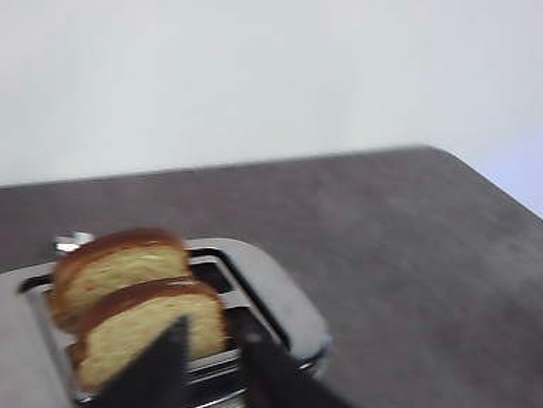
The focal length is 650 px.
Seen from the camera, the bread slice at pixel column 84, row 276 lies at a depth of 43 cm.
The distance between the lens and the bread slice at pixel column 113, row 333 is 37 cm.
